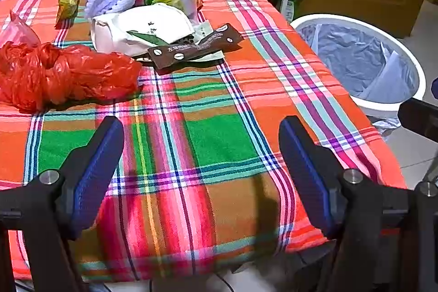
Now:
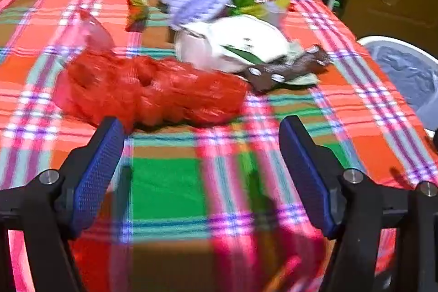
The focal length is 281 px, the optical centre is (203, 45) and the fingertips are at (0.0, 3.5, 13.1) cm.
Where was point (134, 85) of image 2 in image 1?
[38, 68]
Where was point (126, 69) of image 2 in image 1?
[32, 55]
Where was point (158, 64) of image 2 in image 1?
[60, 49]
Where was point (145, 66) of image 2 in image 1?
[46, 52]
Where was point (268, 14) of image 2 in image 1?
[180, 0]
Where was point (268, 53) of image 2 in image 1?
[173, 34]
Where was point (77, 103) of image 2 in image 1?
[2, 90]
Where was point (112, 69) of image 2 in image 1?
[22, 56]
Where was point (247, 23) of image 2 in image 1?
[155, 9]
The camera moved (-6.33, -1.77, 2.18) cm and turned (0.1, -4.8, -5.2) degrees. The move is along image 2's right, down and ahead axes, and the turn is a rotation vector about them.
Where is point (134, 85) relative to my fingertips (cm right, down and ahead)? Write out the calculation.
Match in image 1: (38, 68)
Lens distortion: too large to triangulate
Estimated depth ~ 16.6 cm
Right of the camera = (x - centre x) * depth / focal length = (134 - 203) * 16.6 / 281 = -4.1 cm
Down from the camera = (y - centre y) * depth / focal length = (85 - 45) * 16.6 / 281 = 2.4 cm
From the fingertips = (right, down, depth) - fingertips = (-4.1, 2.4, 16.6) - (0.0, 3.5, 13.1) = (-4.1, -1.1, 3.5) cm
Between the fingers? no
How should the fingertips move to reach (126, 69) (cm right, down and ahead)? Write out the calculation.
Match in image 1: (32, 55)
Lens distortion: too large to triangulate
Estimated depth ~ 16.8 cm
Right of the camera = (x - centre x) * depth / focal length = (126 - 203) * 16.8 / 281 = -4.6 cm
Down from the camera = (y - centre y) * depth / focal length = (69 - 45) * 16.8 / 281 = 1.4 cm
From the fingertips = (right, down, depth) - fingertips = (-4.6, 1.4, 16.8) - (0.0, 3.5, 13.1) = (-4.6, -2.1, 3.7) cm
Between the fingers? no
